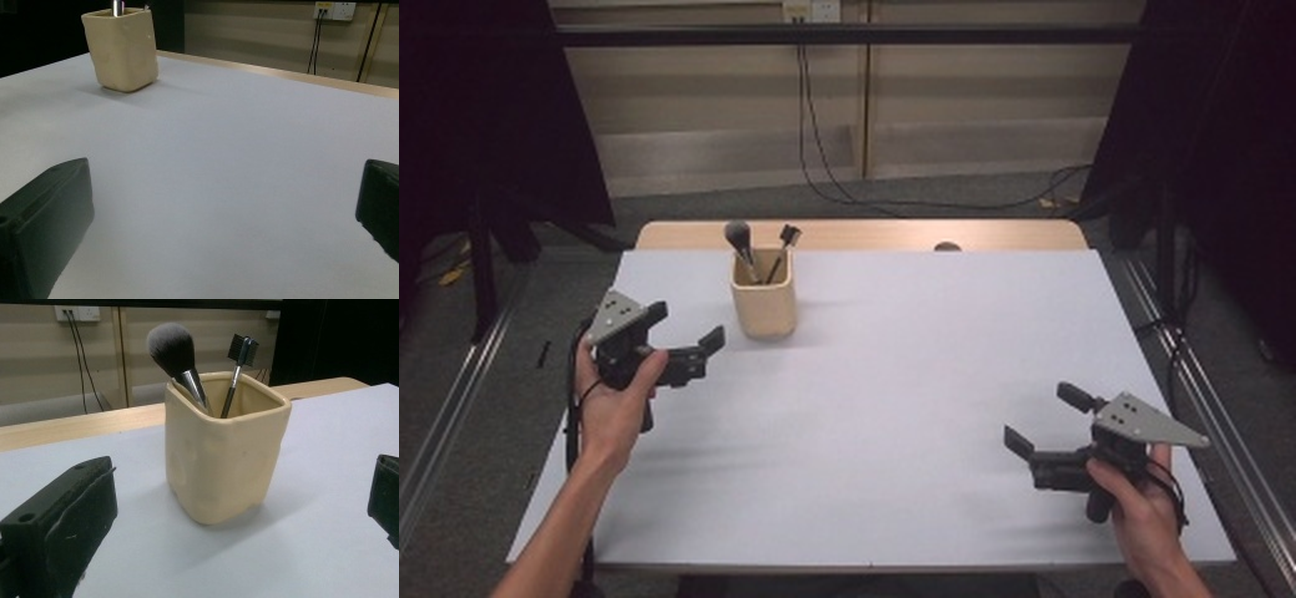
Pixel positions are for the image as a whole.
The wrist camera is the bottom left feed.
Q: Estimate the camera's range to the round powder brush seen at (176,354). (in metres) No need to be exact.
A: about 0.20 metres
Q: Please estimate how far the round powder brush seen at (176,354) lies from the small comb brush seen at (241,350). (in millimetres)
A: about 71 millimetres
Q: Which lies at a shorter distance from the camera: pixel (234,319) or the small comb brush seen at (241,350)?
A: the small comb brush seen at (241,350)
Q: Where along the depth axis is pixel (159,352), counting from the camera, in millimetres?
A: about 197 millimetres
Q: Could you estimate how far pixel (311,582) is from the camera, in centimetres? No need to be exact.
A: about 20 centimetres
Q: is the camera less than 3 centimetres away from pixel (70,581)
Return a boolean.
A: false
